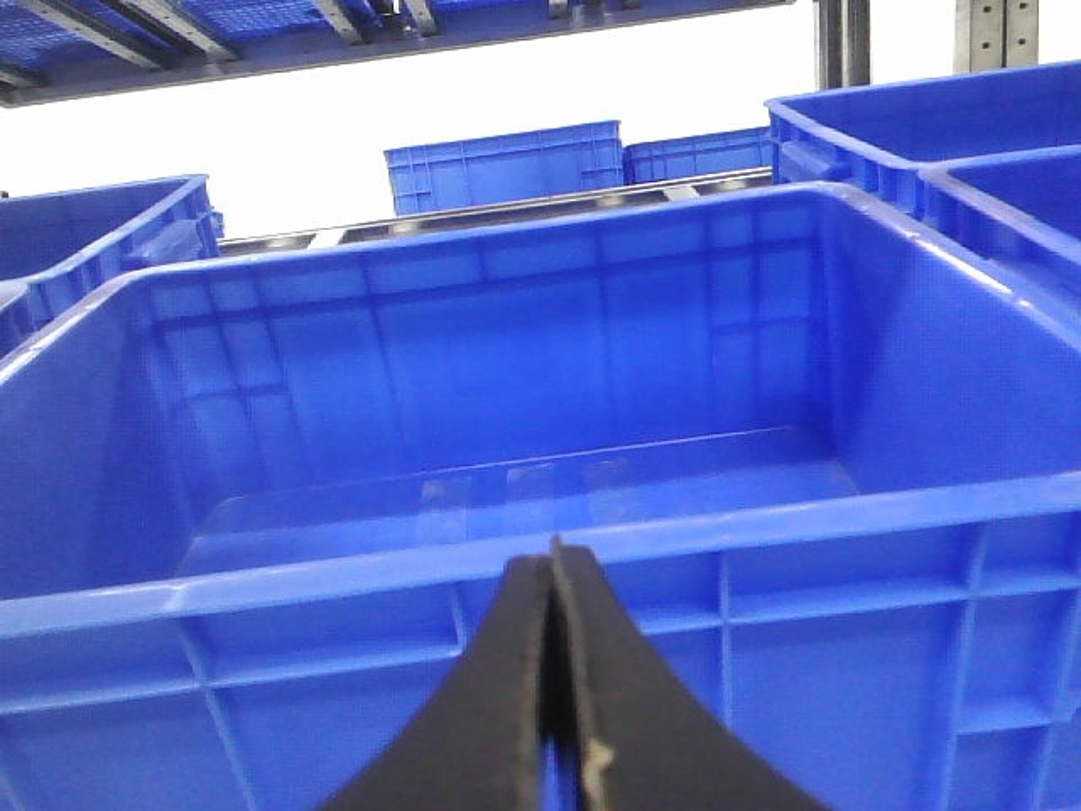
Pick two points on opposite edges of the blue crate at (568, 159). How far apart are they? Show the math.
Actual size ≈ 41.8 cm
Edge pixels: (390, 183), (620, 153)
Apparent size = √((620 - 390)² + (183 - 153)²) = 232 px
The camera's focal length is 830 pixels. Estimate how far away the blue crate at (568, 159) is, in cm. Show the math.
Distance = focal length · actual size / apparent size = 830 · 41.8 / 232 = 149.5 cm
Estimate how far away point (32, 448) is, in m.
0.373
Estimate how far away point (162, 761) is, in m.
0.235
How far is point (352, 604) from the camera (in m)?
0.215
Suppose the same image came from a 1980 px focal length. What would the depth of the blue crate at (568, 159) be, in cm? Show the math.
Distance = focal length · actual size / apparent size = 1980 · 41.8 / 232 = 356.7 cm
